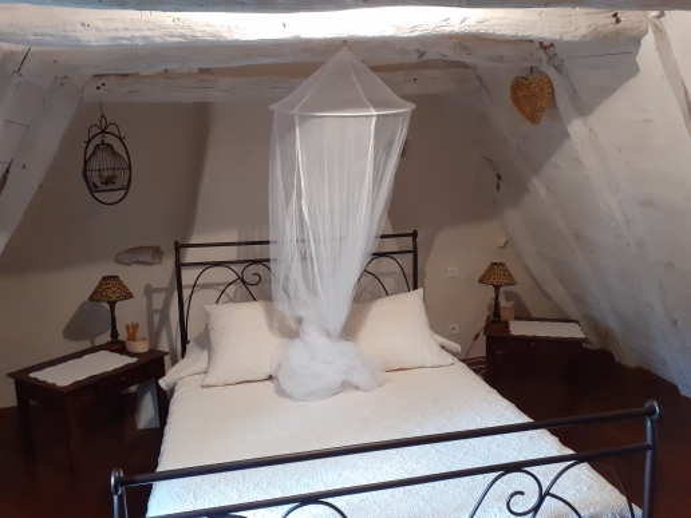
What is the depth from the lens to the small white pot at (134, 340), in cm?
337.3
